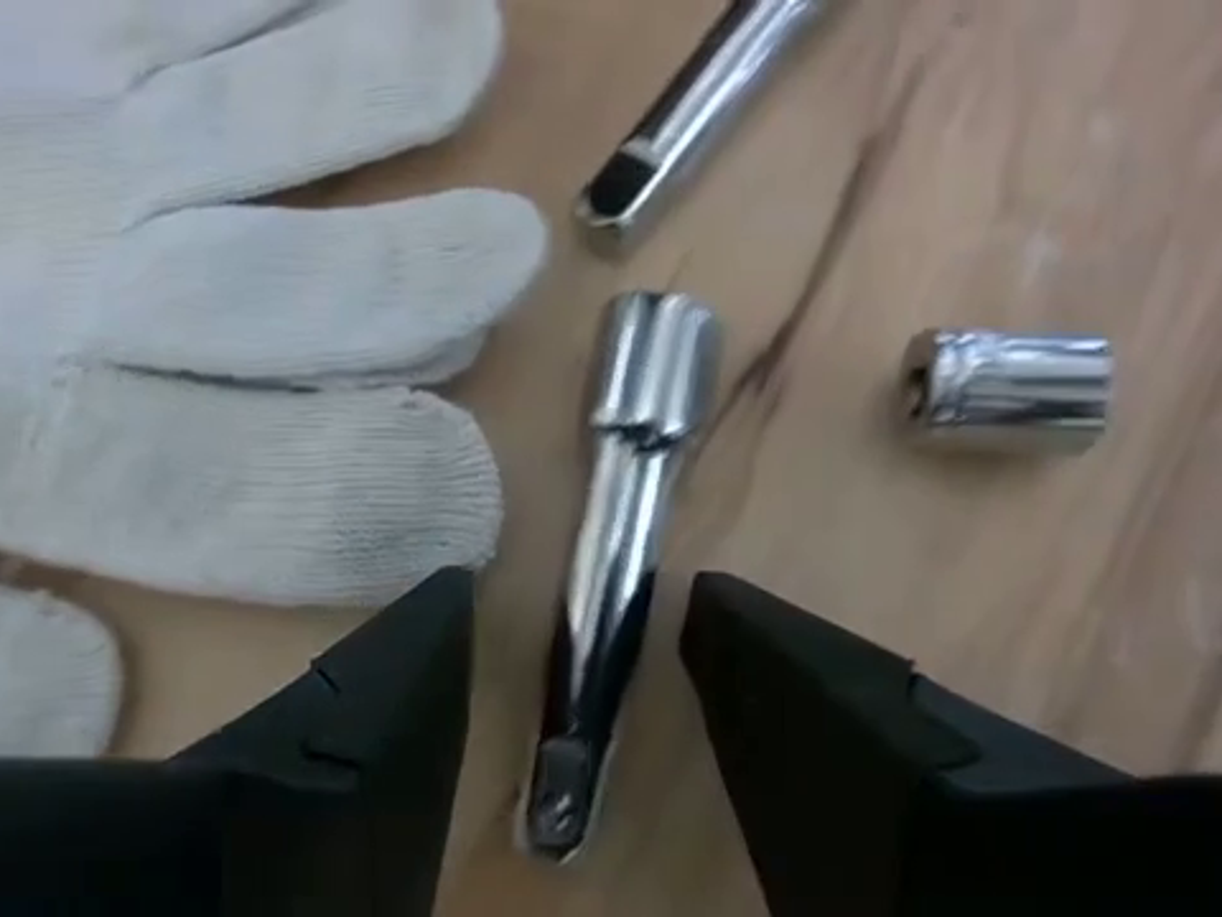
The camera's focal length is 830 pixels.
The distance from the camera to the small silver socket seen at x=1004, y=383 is 9 cm.
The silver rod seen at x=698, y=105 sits 11 cm from the camera.
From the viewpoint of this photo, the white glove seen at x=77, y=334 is 11 cm away.
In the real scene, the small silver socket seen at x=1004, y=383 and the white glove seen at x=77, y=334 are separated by 11 cm, point to point.
